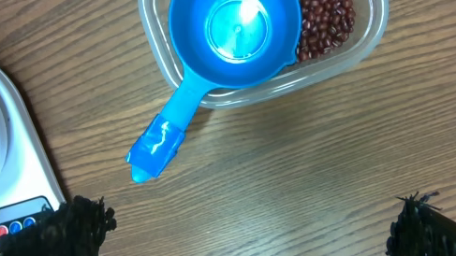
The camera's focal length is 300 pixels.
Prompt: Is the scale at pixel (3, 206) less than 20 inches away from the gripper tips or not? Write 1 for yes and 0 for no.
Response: 1

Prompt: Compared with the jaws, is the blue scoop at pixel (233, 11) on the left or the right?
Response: left

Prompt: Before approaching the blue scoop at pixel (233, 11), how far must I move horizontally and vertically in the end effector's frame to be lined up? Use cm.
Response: left 1.5, up 4.2

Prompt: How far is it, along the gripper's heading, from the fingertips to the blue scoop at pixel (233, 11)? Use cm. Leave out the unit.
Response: 15.9

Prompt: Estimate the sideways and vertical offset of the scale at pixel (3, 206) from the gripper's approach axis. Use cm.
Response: left 23.2, down 12.9

